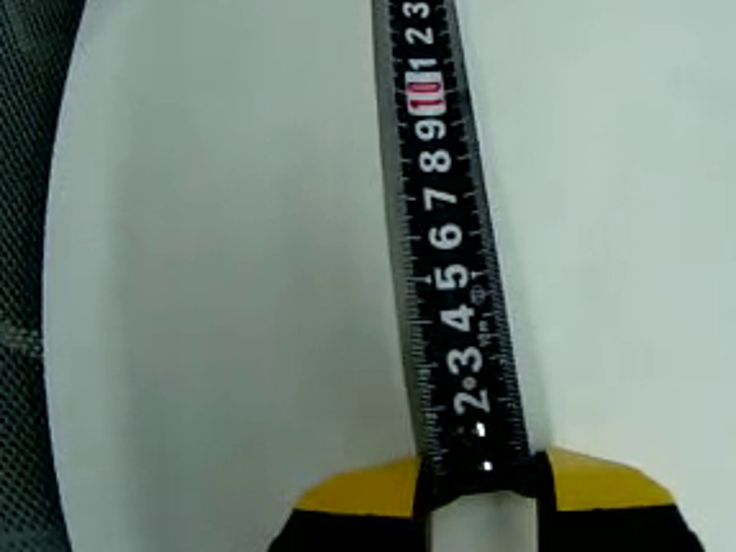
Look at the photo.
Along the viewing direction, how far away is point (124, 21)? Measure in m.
That's 0.19 m.
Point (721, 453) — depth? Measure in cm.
Looks like 12 cm.
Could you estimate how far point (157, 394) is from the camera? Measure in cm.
Around 16 cm.
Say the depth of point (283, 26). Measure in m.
0.17 m from the camera.
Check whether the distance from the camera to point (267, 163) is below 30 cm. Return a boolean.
True
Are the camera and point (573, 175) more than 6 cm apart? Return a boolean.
True
